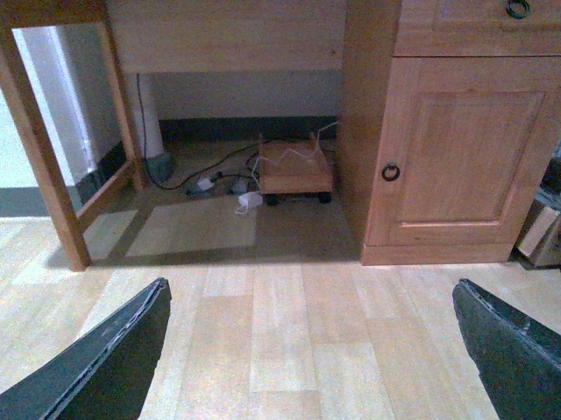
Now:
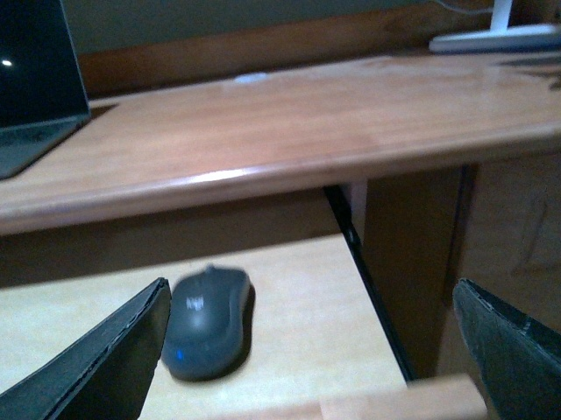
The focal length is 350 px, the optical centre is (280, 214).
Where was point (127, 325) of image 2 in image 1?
on the gripper
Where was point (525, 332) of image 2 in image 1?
on the gripper
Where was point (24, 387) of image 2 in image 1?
on the gripper
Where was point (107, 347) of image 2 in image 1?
on the gripper
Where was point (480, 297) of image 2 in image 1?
on the gripper
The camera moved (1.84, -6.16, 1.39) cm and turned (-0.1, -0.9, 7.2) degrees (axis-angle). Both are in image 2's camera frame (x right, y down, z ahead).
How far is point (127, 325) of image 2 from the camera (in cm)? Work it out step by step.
In image 1: it moves with the camera, so can't triangulate
Depth by eye ≈ 7.8 cm
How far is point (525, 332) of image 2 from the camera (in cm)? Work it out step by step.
In image 1: it moves with the camera, so can't triangulate
Depth by eye ≈ 7.6 cm
